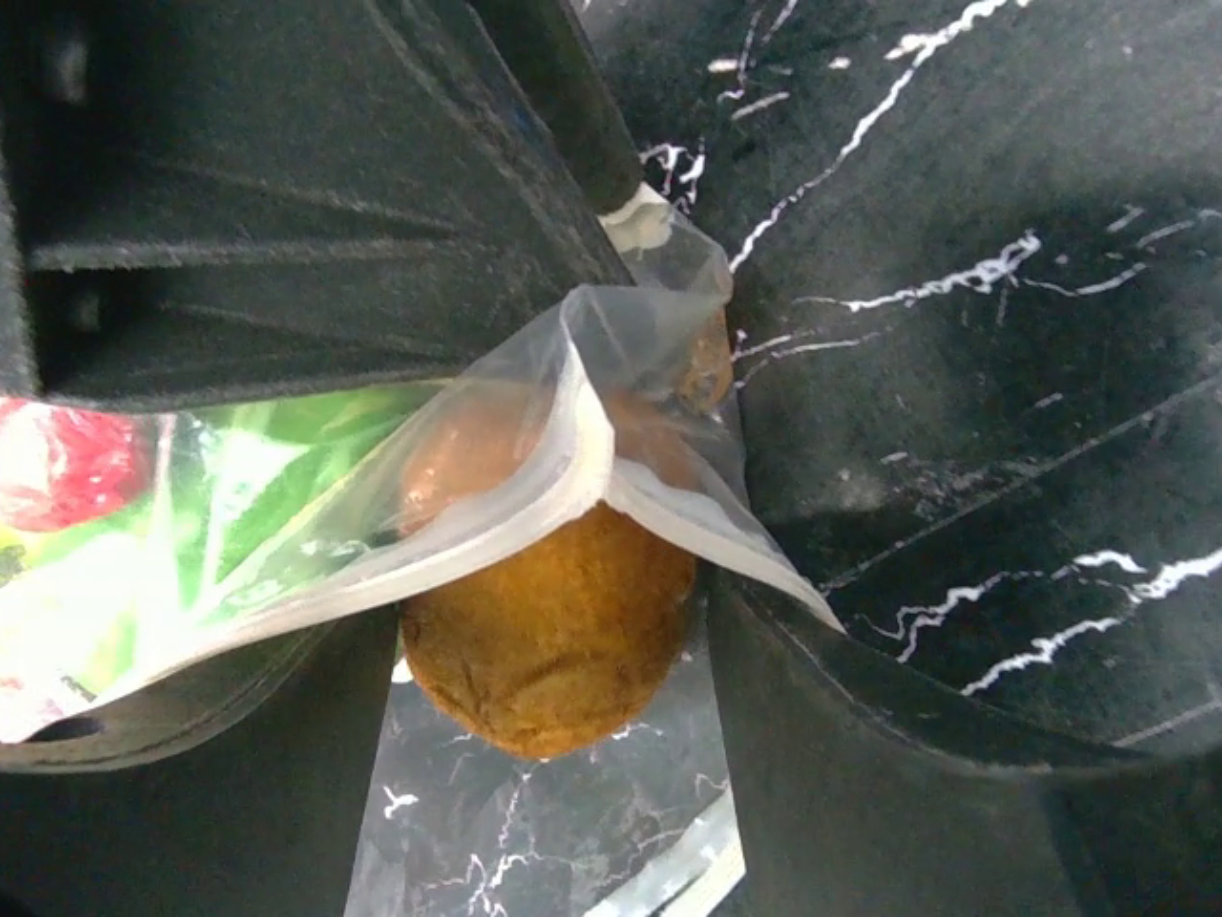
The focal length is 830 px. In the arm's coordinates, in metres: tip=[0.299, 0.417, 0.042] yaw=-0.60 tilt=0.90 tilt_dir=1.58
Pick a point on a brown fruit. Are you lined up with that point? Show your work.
Brown fruit: at (539, 640)
Where the gripper would land if lowered vertically: (517, 564)
Offset right in the image: about 0.019 m
Offset up in the image: about -0.004 m
Image right, in the arm's axes = (cos(yaw), sin(yaw)) = (cos(-0.60), sin(-0.60)) = (0.825, -0.565)
Image up, in the arm's axes = (-sin(yaw), cos(yaw)) = (0.565, 0.825)
Move = offset right * image right + offset up * image up = 0.019 * (0.825, -0.565) + (-0.004) * (0.565, 0.825) = (0.013, -0.014) m
New position = tip + move = (0.299, 0.417) + (0.013, -0.014) = (0.312, 0.403) m
Length of the move = sqrt(0.013^2 + (-0.014)^2) = 0.019 m
Lined up (within 0.02 m)? 0.019 < 0.02, so yes
